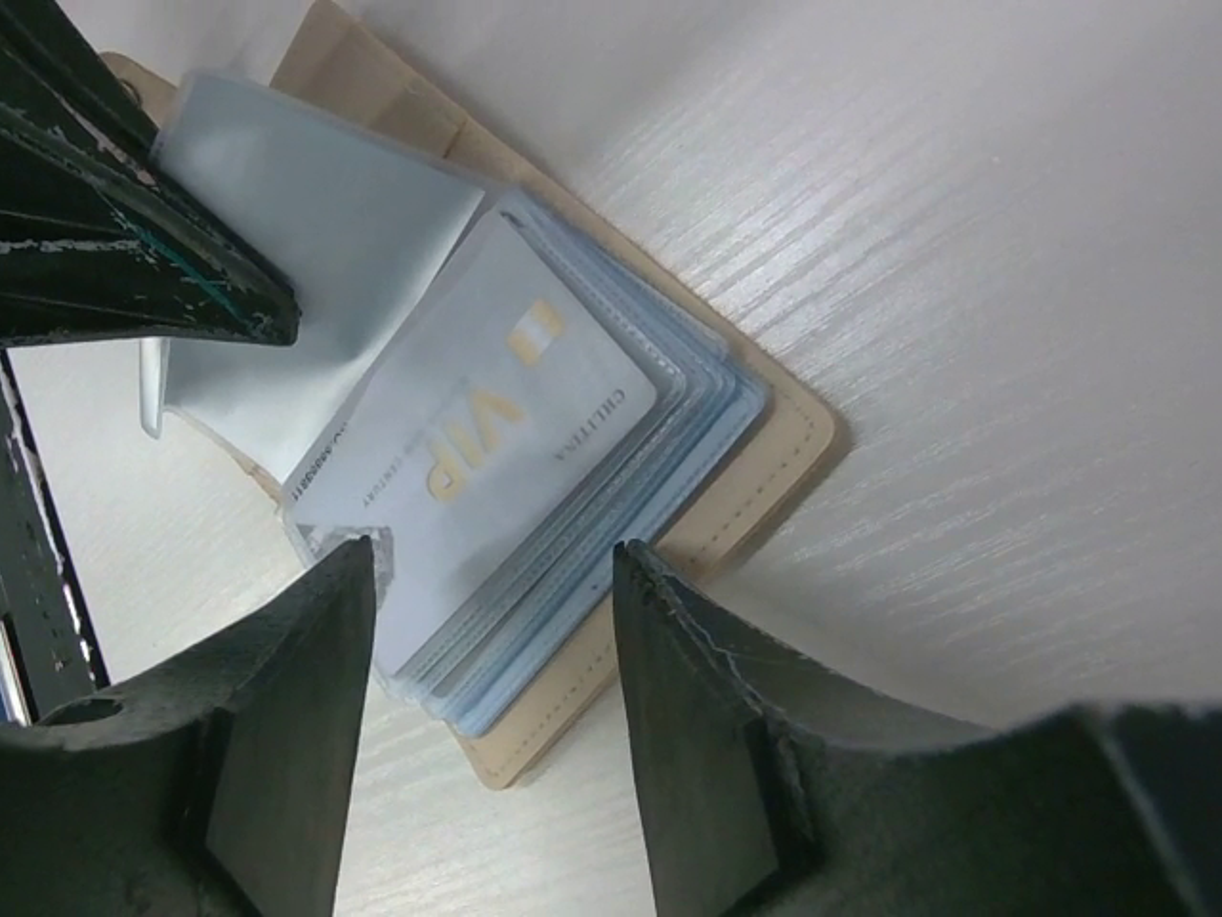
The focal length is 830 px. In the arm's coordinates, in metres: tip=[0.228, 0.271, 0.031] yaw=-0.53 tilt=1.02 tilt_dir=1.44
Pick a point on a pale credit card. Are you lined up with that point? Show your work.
Pale credit card: pixel (501, 396)
Spot straight below the gripper: (532, 548)
Offset right in the image ~ -0.007 m
Offset up in the image ~ 0.030 m
Image right, in the arm's axes = (cos(yaw), sin(yaw)) = (cos(-0.53), sin(-0.53)) = (0.863, -0.506)
Image up, in the arm's axes = (-sin(yaw), cos(yaw)) = (0.506, 0.863)
Move = offset right * image right + offset up * image up = -0.007 * (0.863, -0.506) + 0.030 * (0.506, 0.863) = (0.009, 0.029) m
Goal = tip + move = (0.228, 0.271) + (0.009, 0.029) = (0.237, 0.300) m
Length of the move = sqrt(0.009**2 + 0.029**2) = 0.030 m
Lined up (within 0.02 m)? 0.030 >= 0.02, so no
